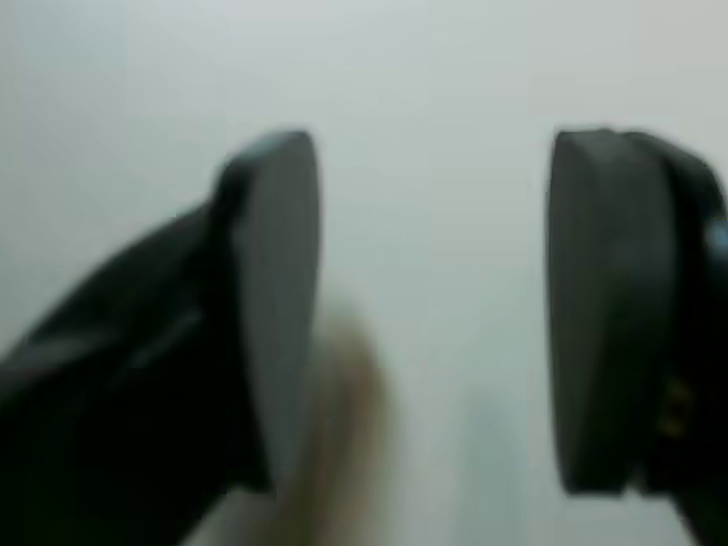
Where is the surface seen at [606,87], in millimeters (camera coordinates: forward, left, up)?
(183, -54, 41)

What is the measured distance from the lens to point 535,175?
0.589 ft

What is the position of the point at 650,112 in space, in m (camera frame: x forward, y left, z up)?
(0.187, -0.065, 0.036)

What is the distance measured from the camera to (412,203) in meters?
0.172

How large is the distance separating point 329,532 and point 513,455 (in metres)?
0.042

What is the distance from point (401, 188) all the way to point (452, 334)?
32 millimetres

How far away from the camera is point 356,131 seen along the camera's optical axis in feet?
0.549

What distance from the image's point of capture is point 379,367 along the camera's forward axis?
0.174 m

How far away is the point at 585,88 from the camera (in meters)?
0.181

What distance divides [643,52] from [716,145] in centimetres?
2.9

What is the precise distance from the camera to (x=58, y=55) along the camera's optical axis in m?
0.151

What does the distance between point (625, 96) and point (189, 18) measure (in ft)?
0.308

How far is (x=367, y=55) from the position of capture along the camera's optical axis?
166mm

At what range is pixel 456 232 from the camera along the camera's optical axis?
0.176 meters

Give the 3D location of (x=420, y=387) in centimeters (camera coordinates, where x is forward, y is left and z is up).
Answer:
(17.7, -1.2, -2.3)

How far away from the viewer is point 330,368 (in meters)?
0.170

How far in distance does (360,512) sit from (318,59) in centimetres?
9.0
